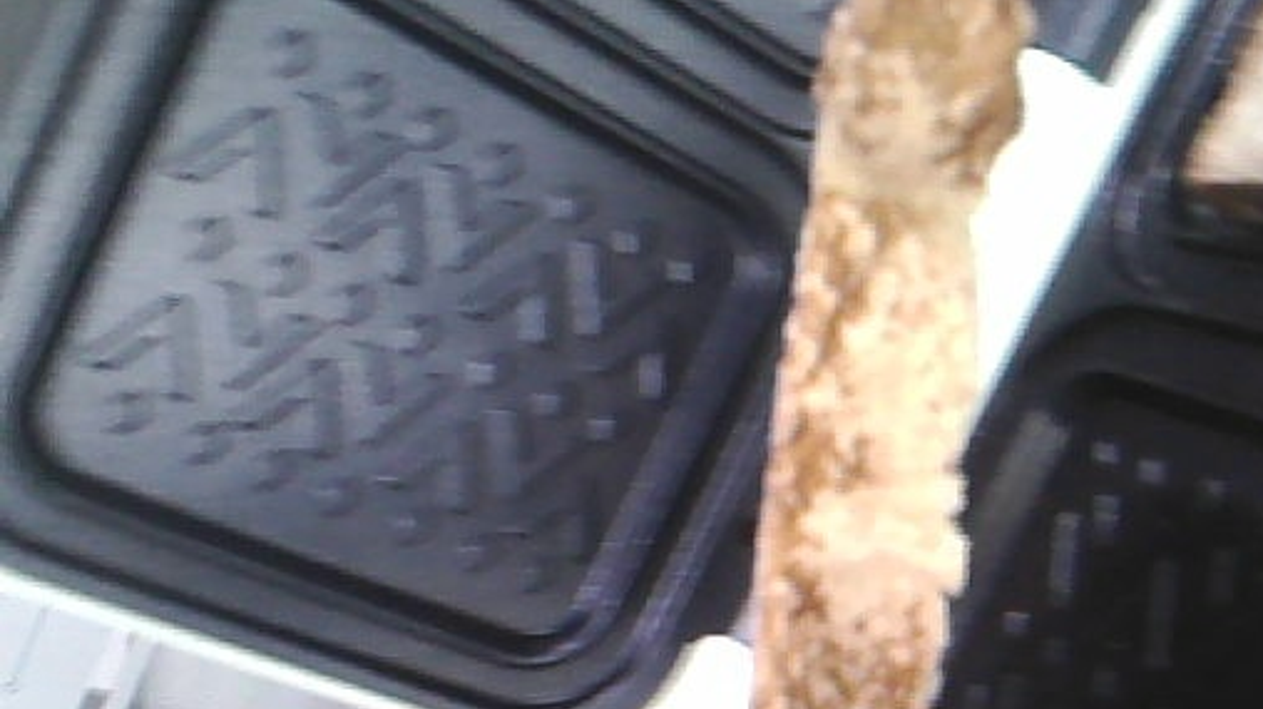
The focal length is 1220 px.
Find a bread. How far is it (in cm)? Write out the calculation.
Pixel: (858, 541)
Endpoints: (758, 535), (963, 561)
Span in pixels = √((963 - 758)² + (561 - 535)²) = 207 px
True span ≈ 1.6 cm
Depth = focal length · true span / span in pixels = 1220 · 1.6 / 207 = 9.4 cm
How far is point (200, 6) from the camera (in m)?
0.20
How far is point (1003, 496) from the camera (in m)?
0.23
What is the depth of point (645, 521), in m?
0.24
